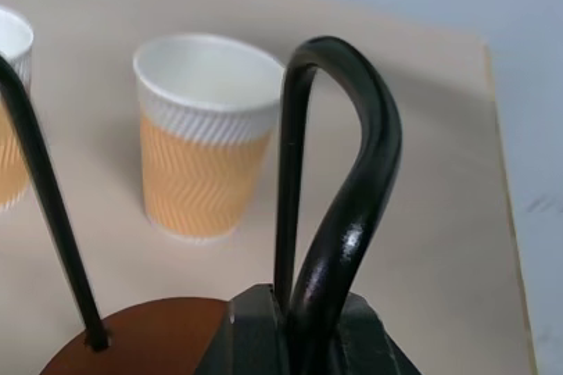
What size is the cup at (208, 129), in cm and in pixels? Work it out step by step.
Actual size ≈ 10.2 cm
Opposite edges: (208, 35), (208, 239)
Size in pixels = 239 − 35 = 204 px
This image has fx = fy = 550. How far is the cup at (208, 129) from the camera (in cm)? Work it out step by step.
Depth = focal length × actual size ÷ size in pixels = 550 × 10.2 ÷ 204 = 27.5 cm
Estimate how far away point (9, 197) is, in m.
0.278
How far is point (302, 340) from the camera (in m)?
0.072
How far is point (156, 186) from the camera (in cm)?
27.2
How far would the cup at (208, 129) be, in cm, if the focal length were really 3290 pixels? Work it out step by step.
Depth = focal length × actual size ÷ size in pixels = 3290 × 10.2 ÷ 204 = 164.5 cm
